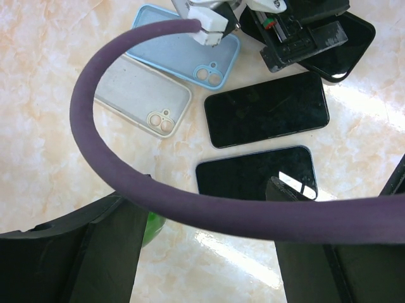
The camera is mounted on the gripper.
What's the z-distance of the empty beige case at pixel (136, 92) from the camera? [inches]
The empty beige case at pixel (136, 92) sits about 13.6 in away.
please estimate depth for the bare phone at pixel (253, 174)
[inches]
The depth is 12.3 in.
What's the distance to the spot at (116, 75) from the camera position? [inches]
Roughly 13.8 in.
